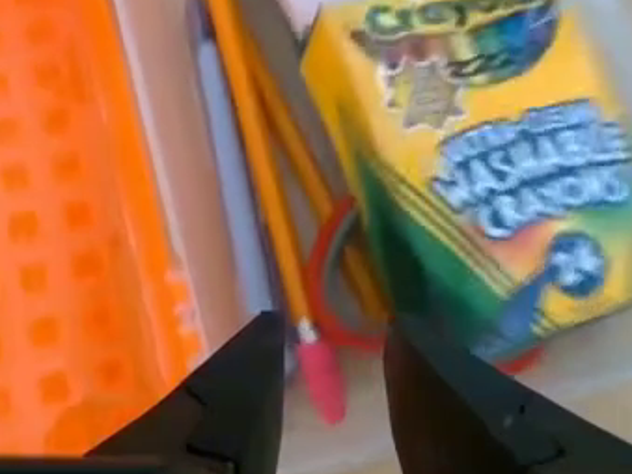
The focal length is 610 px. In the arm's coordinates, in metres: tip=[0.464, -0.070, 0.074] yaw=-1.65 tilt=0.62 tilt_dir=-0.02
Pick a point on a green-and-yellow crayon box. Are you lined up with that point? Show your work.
Green-and-yellow crayon box: pixel (500, 159)
Spot straight below the gripper: (328, 368)
Gap right in the picture ≈ 0.040 m
Gap up in the picture ≈ 0.044 m
Picture right, in the arm's axes = (cos(yaw), sin(yaw)) = (cos(-1.65), sin(-1.65)) = (-0.079, -0.997)
Picture up, in the arm's axes = (-sin(yaw), cos(yaw)) = (0.997, -0.079)
Move = gap right · picture right + gap up · picture up = 0.040 · (-0.079, -0.997) + 0.044 · (0.997, -0.079) = (0.041, -0.043) m
New position = tip + move = (0.464, -0.070) + (0.041, -0.043) = (0.505, -0.113) m
Length of the move = √(0.041² + (-0.043)²) = 0.059 m
Lined up (within 0.02 m)? 0.059 ≥ 0.02, so no
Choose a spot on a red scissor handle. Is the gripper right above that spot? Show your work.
Red scissor handle: pixel (332, 271)
Spot straight below the gripper: (328, 368)
Gap right in the picture ≈ 0.001 m
Gap up in the picture ≈ 0.026 m
Picture right, in the arm's axes = (cos(yaw), sin(yaw)) = (cos(-1.65), sin(-1.65)) = (-0.079, -0.997)
Picture up, in the arm's axes = (-sin(yaw), cos(yaw)) = (0.997, -0.079)
Move = gap right · picture right + gap up · picture up = 0.001 · (-0.079, -0.997) + 0.026 · (0.997, -0.079) = (0.026, -0.003) m
New position = tip + move = (0.464, -0.070) + (0.026, -0.003) = (0.490, -0.073) m
Length of the move = √(0.026² + (-0.003)²) = 0.026 m
Lined up (within 0.02 m)? 0.026 ≥ 0.02, so no
